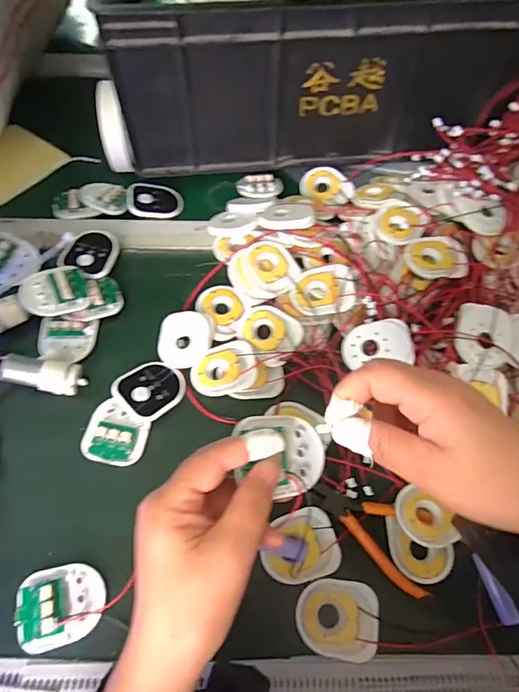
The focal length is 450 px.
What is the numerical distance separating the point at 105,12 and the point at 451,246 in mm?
368

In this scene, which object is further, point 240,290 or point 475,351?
point 240,290

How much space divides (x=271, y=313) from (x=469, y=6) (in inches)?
13.23

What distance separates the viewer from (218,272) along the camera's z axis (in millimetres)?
448

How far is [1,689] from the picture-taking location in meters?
0.30

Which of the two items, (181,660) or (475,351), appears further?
(475,351)

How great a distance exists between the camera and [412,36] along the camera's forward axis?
0.43 metres

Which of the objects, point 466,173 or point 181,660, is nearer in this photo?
point 181,660

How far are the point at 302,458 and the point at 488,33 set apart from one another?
0.44 meters

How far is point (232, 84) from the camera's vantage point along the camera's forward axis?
0.45 m

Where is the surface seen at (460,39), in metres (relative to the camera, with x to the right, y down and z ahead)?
(0.194, -0.296, 0.436)

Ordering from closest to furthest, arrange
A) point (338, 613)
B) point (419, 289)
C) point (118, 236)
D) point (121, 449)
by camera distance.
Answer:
point (338, 613)
point (121, 449)
point (419, 289)
point (118, 236)

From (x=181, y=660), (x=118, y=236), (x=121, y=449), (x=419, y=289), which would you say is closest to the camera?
(x=181, y=660)

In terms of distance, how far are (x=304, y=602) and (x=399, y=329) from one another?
228 mm

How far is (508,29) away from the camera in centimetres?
42.7

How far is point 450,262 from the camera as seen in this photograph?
16.86 inches

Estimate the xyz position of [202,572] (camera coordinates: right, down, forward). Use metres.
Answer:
(-0.027, 0.107, 0.213)

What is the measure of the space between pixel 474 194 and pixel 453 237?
4.3 centimetres

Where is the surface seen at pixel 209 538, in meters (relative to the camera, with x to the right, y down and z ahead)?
(-0.025, 0.094, 0.222)

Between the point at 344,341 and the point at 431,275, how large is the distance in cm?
10.3

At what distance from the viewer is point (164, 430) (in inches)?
15.29

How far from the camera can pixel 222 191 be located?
1.767 ft

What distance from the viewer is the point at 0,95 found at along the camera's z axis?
48.7 cm
